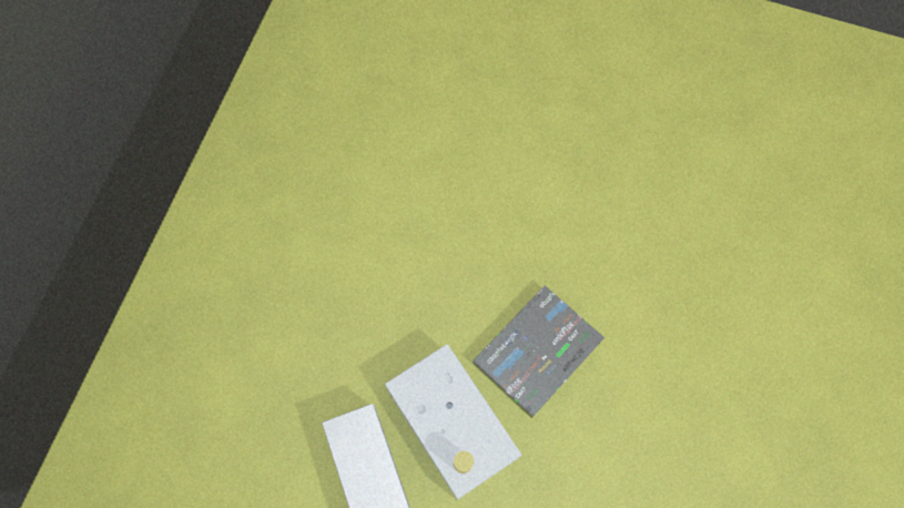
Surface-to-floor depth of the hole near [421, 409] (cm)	0.4
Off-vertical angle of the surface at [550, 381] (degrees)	90
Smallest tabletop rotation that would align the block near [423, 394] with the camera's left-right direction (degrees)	57
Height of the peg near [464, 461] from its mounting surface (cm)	3.2
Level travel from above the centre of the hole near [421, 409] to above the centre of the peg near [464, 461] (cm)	6.2
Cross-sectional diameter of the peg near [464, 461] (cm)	1.8
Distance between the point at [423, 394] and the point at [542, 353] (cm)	12.5
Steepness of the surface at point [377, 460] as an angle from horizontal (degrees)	0
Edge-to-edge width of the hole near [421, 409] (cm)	0.8
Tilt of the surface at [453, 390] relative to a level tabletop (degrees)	0
